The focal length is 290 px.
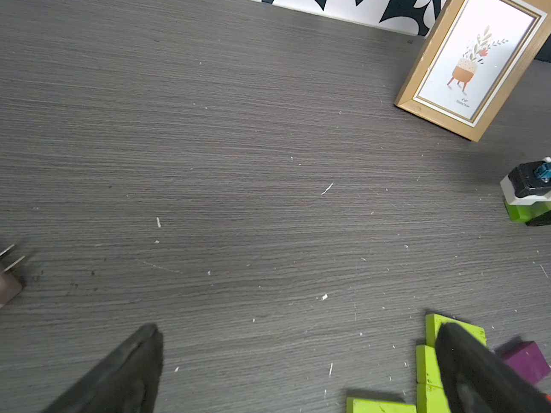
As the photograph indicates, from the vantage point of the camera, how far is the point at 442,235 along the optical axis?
346 millimetres

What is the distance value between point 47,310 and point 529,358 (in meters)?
0.45

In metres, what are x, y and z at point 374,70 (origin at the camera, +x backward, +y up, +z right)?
(-0.452, 0.214, 0.166)

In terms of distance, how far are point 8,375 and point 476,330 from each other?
0.40 meters

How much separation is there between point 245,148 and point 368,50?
30.8 centimetres

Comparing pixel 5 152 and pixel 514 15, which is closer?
pixel 5 152

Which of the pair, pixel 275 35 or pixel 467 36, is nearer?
pixel 467 36

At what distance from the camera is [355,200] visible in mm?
340

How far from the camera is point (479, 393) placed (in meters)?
0.08

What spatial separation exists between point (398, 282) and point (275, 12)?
1.434 ft

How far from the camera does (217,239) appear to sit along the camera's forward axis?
0.29m

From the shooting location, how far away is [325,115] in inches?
15.23

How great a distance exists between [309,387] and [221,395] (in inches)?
2.87

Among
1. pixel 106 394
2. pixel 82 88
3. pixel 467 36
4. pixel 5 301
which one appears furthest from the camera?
pixel 467 36

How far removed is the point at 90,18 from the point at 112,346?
1.231 ft

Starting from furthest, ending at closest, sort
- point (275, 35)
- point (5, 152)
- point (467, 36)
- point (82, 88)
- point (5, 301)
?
point (275, 35) → point (467, 36) → point (82, 88) → point (5, 152) → point (5, 301)

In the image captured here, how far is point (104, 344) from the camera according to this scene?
24.1cm

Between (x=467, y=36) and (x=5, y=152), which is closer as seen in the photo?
(x=5, y=152)

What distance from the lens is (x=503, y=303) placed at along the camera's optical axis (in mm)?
326

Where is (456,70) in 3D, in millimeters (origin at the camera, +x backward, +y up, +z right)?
(-375, 181, 257)

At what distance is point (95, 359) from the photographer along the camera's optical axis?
0.24 metres

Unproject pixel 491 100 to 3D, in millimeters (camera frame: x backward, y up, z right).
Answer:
(-379, 143, 310)

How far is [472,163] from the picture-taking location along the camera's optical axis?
408 millimetres
